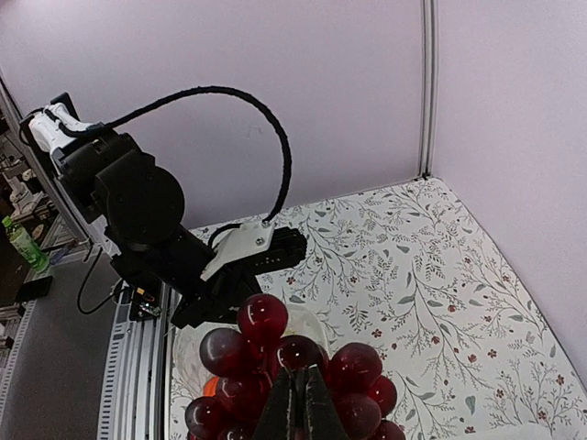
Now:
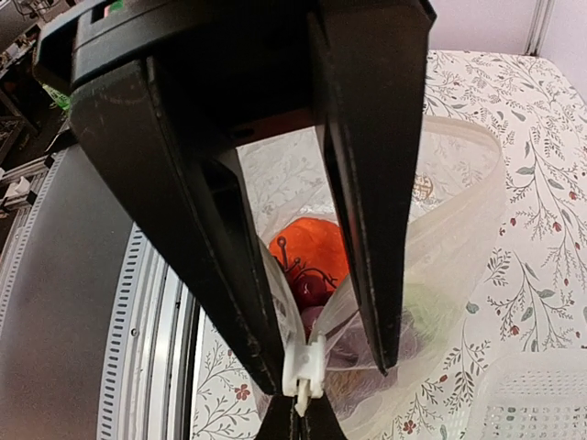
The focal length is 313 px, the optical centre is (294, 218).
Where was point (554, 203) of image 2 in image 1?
[433, 320]
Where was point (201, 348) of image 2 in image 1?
out of view
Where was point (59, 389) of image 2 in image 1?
out of view
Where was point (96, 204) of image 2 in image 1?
[70, 356]
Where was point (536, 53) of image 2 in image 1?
[427, 173]
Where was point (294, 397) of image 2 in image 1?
moved
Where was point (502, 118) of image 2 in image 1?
[387, 256]
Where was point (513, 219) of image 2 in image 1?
[394, 344]
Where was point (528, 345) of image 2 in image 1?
[414, 436]
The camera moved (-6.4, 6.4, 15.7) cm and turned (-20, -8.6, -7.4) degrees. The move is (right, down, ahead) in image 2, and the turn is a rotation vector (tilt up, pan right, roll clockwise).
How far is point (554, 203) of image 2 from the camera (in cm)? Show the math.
In image 1: (433, 320)
Lens distortion: too large to triangulate
Depth ~ 34.0 cm
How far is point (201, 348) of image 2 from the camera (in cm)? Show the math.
In image 1: out of view, so can't triangulate
Depth ~ 34.3 cm
